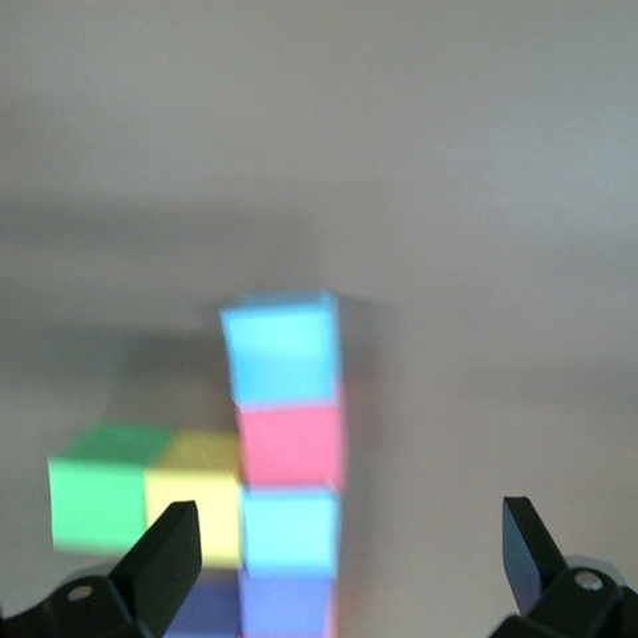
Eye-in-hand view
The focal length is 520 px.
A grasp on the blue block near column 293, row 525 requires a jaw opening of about 6 cm.
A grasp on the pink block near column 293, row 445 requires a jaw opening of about 6 cm.
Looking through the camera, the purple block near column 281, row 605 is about 35 cm away.
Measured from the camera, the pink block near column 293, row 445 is 32 cm away.
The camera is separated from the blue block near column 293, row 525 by 33 cm.
